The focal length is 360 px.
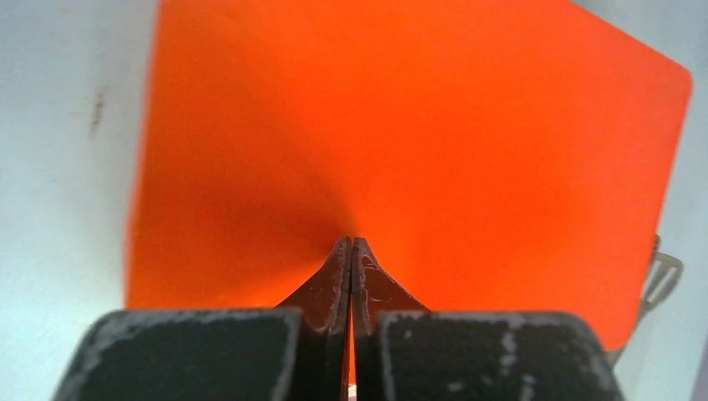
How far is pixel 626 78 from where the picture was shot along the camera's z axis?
21.1 centimetres

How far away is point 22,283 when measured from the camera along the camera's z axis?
0.506ft

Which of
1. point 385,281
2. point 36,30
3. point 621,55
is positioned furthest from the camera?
point 621,55

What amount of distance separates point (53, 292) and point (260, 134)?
0.388ft

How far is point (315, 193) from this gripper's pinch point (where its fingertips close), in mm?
29

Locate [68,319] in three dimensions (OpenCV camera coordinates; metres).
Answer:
(-0.133, 0.054, 0.164)

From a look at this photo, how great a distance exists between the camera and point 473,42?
6.86 inches

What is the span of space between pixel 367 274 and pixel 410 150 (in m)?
0.087

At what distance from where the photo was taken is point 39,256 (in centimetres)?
15.5

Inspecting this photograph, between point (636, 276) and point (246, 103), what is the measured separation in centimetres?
27.7

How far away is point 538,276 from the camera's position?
208 millimetres

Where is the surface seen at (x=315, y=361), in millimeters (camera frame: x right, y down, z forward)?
(-6, 22, 49)

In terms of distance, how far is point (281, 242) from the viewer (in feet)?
0.524

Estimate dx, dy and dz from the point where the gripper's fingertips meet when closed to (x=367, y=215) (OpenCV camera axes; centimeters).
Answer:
(0.7, -1.1, 1.8)

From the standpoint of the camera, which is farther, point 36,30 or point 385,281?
point 36,30

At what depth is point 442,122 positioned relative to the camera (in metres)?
0.175

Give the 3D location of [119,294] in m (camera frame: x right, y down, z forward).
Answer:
(-0.114, 0.045, 0.172)

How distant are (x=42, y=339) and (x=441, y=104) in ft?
0.701

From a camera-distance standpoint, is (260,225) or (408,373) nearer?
(408,373)

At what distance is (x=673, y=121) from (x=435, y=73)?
0.183 m

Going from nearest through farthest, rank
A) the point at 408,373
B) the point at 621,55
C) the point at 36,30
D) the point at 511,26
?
the point at 408,373
the point at 36,30
the point at 511,26
the point at 621,55

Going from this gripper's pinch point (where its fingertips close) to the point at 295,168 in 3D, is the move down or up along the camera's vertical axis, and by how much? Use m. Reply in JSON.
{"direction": "up", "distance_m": 0.032}

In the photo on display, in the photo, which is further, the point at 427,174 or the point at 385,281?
the point at 427,174

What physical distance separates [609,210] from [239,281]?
22.5 cm

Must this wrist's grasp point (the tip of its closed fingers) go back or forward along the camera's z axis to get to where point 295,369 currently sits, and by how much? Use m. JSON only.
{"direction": "back", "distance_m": 0.113}

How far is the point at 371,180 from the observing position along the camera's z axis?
0.167m

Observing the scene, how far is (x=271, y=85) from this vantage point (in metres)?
0.151
